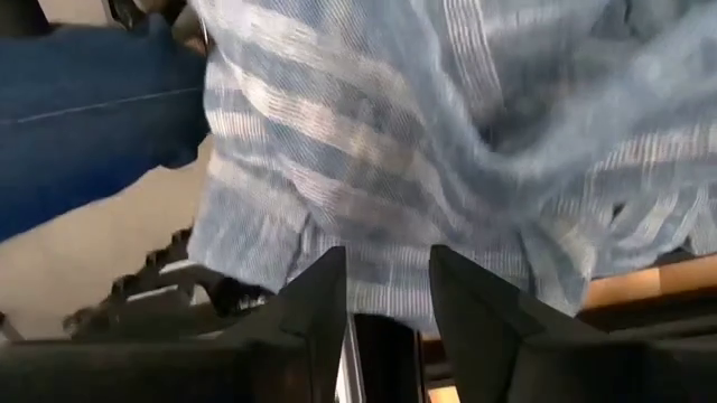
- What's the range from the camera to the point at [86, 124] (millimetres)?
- 274 millimetres.
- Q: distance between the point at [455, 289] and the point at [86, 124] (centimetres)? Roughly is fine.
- Straight line: 31 centimetres.
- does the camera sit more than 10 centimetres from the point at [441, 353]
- Yes
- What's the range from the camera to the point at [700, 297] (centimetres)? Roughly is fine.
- About 19 centimetres from the camera.
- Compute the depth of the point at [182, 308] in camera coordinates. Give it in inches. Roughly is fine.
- 10 inches from the camera.
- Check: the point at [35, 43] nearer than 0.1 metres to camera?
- No
